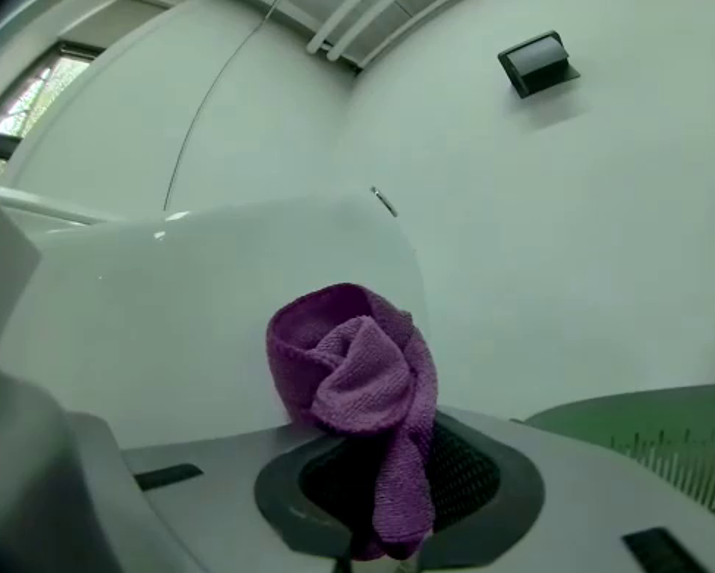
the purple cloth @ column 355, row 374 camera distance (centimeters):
8.7
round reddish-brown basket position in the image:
Not visible.
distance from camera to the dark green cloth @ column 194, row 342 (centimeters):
No dark green cloth in view.
